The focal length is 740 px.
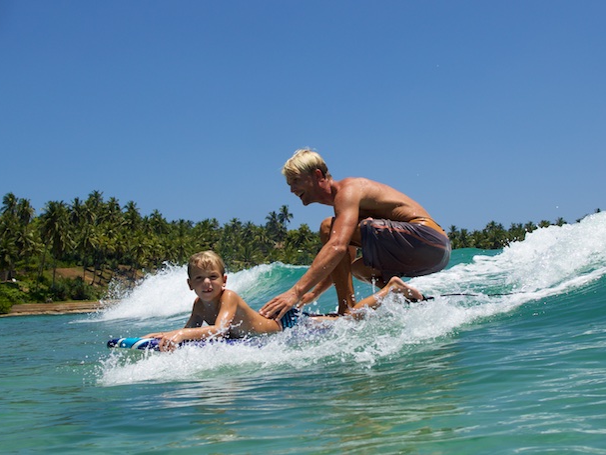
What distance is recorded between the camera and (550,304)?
7650 mm

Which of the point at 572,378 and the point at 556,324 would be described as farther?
the point at 556,324

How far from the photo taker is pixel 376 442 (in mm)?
2870

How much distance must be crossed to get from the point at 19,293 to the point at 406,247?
76.2 m

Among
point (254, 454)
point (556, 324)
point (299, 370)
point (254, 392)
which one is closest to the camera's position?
point (254, 454)

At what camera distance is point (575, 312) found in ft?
22.6

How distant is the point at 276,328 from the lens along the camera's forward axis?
6.11 m

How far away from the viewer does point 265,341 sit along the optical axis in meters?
5.86

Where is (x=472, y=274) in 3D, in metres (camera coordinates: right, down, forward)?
(2.62, 0.73, 11.58)

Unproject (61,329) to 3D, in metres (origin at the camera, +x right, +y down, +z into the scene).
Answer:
(-6.59, 2.78, 19.93)

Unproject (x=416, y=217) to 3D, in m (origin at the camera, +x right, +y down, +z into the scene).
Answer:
(0.95, -0.08, 6.24)

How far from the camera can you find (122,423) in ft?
12.2

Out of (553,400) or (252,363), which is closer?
(553,400)

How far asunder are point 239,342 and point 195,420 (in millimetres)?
2106

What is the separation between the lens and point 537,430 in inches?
115

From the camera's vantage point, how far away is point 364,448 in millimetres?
2785

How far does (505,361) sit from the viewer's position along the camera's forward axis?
474 cm

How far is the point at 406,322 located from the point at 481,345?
886 millimetres

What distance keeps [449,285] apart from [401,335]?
502cm

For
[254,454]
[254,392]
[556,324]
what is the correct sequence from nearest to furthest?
[254,454], [254,392], [556,324]

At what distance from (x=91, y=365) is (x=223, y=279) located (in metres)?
2.03

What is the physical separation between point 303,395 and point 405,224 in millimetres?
2269

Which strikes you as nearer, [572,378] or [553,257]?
[572,378]
